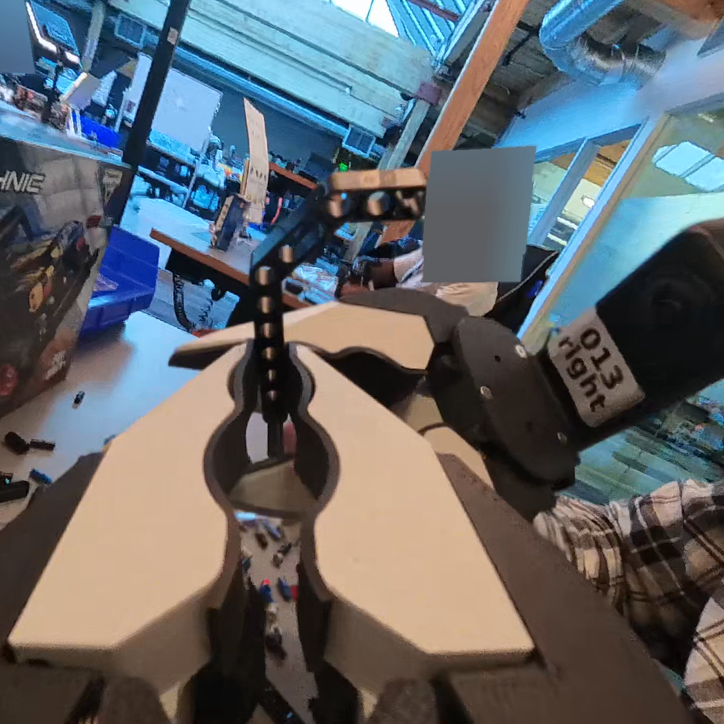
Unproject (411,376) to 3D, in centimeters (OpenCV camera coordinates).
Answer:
(1.5, 0.7, 19.5)

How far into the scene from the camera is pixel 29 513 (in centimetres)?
7.3

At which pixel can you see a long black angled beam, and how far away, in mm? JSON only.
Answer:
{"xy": [274, 280], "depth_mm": 122}

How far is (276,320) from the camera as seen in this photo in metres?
0.128

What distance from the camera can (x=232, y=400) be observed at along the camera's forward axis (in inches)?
4.17

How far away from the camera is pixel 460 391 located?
213 mm

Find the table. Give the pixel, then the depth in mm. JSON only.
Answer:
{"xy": [120, 376], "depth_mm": 498}

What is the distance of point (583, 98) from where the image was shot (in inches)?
214.19

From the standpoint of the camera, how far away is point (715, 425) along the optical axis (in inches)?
155.55

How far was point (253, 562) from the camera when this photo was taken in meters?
0.343

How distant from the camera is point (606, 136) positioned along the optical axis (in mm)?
4823
